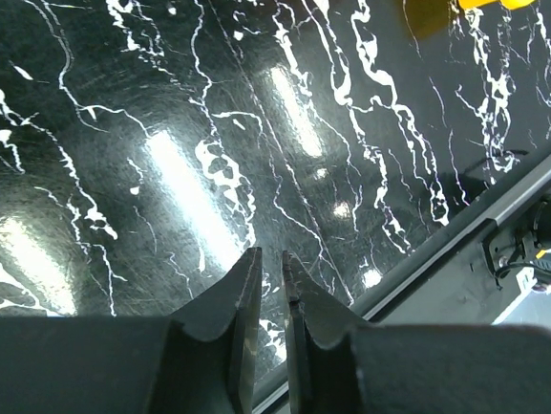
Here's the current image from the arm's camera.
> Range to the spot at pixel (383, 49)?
Looks like 33.3 centimetres.
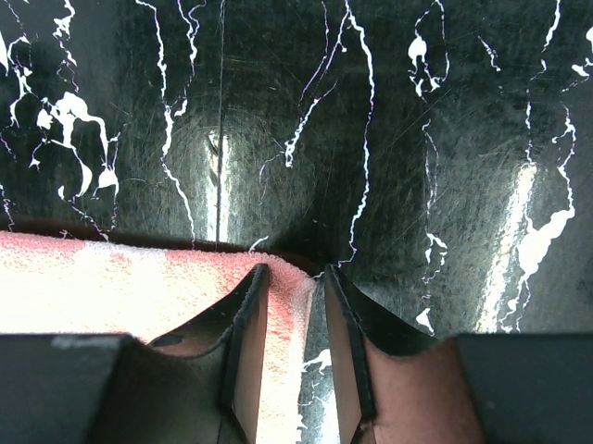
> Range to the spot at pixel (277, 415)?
Looks like 16.9 centimetres.
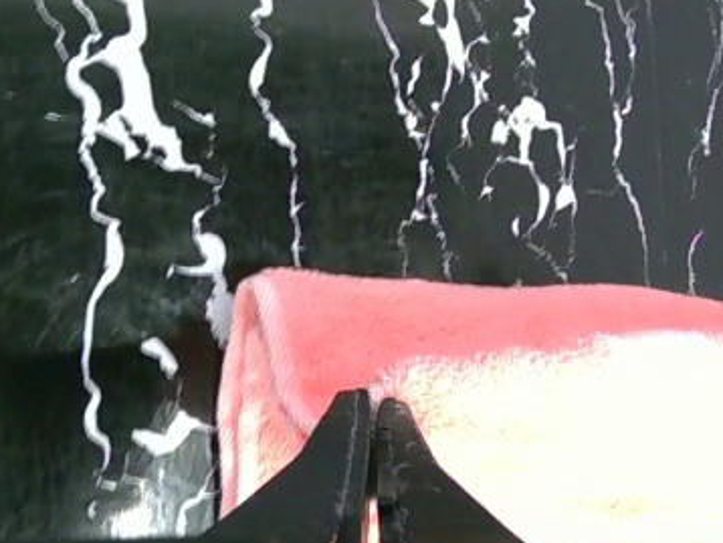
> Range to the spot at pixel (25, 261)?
Looks like 18.8 centimetres.
